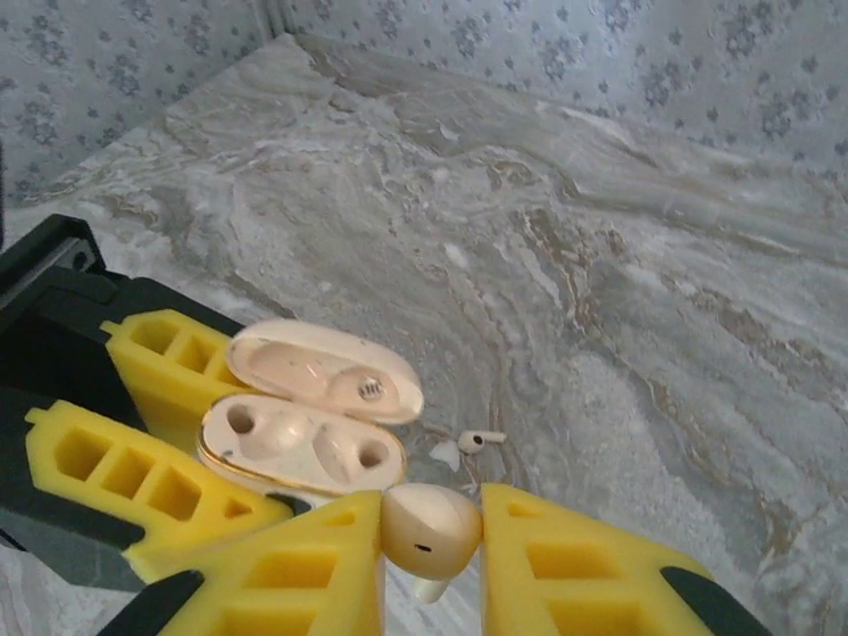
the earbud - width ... 1.8 centimeters.
